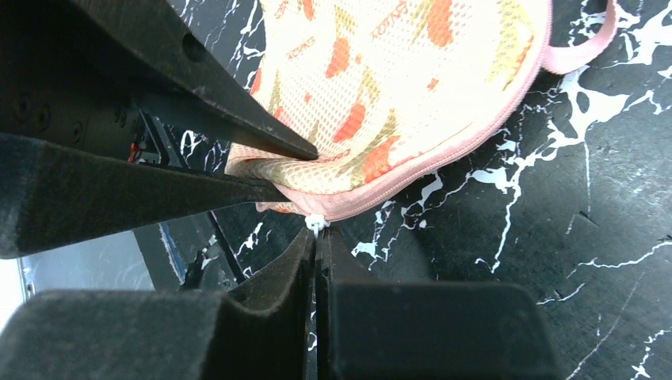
> Kindly provide the distance between point (410, 173) and point (313, 73).
A) 1.8 inches
B) 0.9 inches
C) 0.4 inches
D) 3.7 inches
D
> Which is farther out, point (525, 64) or point (57, 211)?
A) point (525, 64)
B) point (57, 211)
A
> Depth reading at point (609, 62)?
A) 5.8 inches
B) 3.6 inches
A
> distance from camera to point (410, 173)?
A) 2.8 inches
B) 4.9 inches
C) 1.6 inches
B
> Which has the larger depth value, point (313, 73) or point (80, 63)?
A) point (80, 63)
B) point (313, 73)
B
> Measure point (80, 63) to point (609, 62), straight line.
A) 7.7 inches
B) 3.9 inches
C) 2.0 inches
D) 1.0 inches
A
> is the camera less than 1 inch away from point (27, 236)
A) Yes
B) No
B
